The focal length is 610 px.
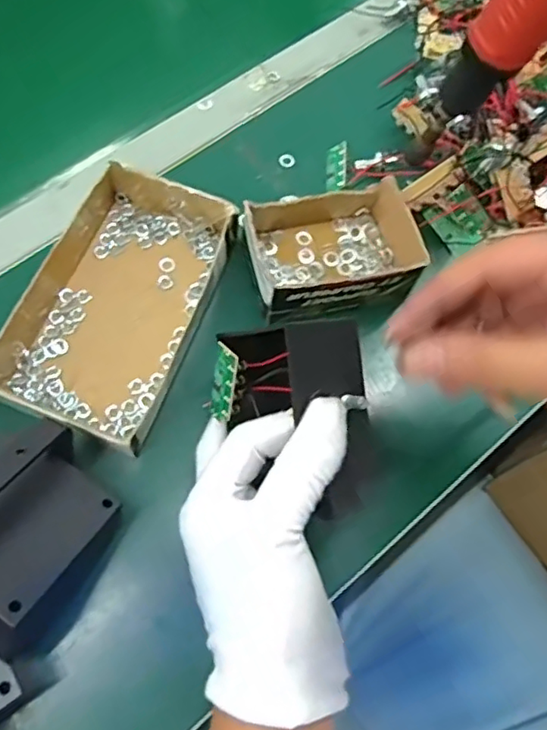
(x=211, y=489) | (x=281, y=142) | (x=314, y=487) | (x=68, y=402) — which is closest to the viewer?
(x=314, y=487)

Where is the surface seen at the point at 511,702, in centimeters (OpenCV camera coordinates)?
(17.6, 25.2, 49.2)

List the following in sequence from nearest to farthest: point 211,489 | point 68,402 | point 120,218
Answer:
point 211,489
point 68,402
point 120,218

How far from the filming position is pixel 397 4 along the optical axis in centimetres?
52.0

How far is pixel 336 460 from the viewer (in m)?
0.271

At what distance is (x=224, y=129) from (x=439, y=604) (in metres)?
0.419

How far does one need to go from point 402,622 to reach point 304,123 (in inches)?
16.00

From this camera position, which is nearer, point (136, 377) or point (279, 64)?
point (136, 377)

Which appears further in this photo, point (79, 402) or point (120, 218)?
point (120, 218)

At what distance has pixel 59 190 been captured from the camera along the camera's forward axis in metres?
0.440

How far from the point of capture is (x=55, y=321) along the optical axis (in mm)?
396

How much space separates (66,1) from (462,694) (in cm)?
77.5

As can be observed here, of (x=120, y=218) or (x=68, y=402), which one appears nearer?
(x=68, y=402)

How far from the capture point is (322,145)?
0.475 metres

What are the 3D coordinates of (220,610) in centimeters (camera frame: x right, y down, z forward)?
(-2.4, 10.6, 27.0)

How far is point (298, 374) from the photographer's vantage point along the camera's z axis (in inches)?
11.19

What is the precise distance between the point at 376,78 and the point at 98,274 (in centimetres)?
28.4

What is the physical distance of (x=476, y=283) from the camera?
268mm

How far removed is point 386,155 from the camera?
454 millimetres

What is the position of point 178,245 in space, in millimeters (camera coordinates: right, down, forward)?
(-69, -86, 426)

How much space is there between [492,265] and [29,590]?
25.5 centimetres

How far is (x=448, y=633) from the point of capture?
0.511m

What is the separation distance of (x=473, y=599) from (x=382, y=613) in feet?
0.264
